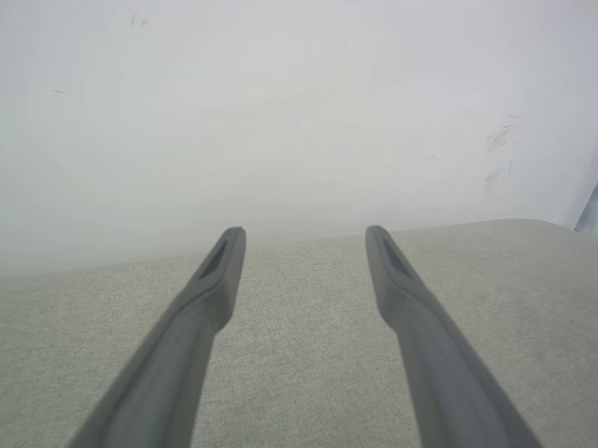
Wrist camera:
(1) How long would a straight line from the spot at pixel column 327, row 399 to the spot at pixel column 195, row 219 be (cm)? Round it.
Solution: about 40 cm
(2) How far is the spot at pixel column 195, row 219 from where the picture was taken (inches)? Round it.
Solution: about 21 in
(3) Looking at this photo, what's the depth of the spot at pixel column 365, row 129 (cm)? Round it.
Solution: about 55 cm
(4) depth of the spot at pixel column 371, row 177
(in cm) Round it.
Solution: about 60 cm
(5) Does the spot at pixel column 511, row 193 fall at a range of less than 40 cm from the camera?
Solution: no
